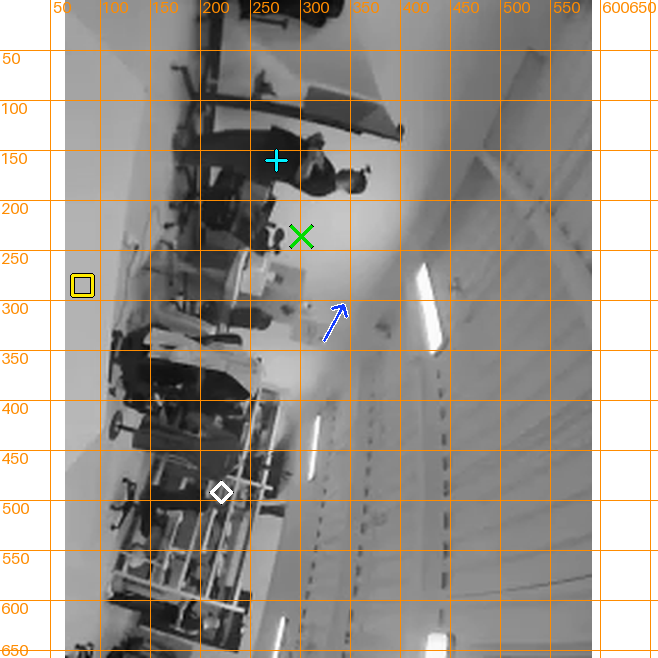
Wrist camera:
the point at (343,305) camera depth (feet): 15.7
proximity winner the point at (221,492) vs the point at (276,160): point at (276,160)
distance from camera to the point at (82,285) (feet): 1.7
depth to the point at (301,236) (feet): 13.7
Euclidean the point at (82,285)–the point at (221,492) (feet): 14.7
